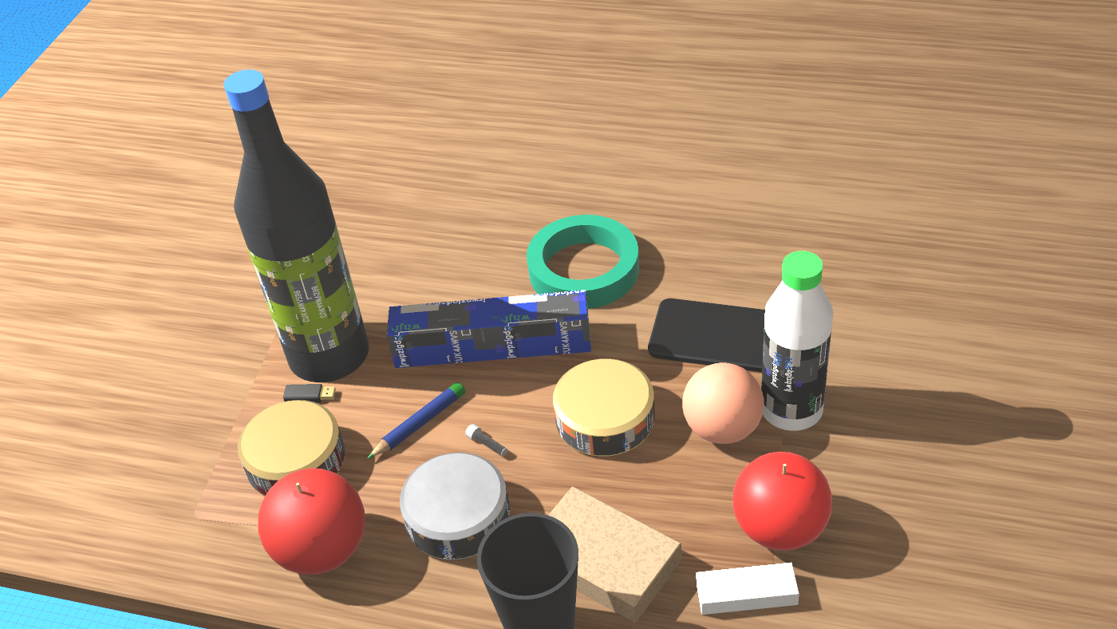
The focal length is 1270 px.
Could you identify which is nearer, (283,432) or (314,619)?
(314,619)

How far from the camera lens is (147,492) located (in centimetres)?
107.0

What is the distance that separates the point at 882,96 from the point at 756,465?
573 mm

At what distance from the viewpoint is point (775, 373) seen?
1.019 meters

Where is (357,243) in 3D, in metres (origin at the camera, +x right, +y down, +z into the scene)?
(-0.202, -0.072, 1.271)

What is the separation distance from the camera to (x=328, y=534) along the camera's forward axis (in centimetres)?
95.2

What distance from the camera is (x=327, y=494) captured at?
0.962m

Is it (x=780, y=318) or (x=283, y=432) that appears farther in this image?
(x=283, y=432)

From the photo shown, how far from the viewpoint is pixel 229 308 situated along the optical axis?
122.0 centimetres

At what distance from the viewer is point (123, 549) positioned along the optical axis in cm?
103.1

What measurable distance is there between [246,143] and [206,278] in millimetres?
309

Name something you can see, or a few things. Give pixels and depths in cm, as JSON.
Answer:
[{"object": "can", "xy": [290, 442], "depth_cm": 104.9}]

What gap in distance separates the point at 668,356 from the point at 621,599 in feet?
0.856

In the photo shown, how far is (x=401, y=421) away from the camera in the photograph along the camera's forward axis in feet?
3.612

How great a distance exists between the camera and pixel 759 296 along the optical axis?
1172 millimetres

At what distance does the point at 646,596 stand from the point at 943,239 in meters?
0.489

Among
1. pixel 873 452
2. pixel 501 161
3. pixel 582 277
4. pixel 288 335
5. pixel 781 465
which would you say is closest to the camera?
pixel 781 465

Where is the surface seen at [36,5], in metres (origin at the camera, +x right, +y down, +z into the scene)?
(-1.363, -0.807, 3.301)
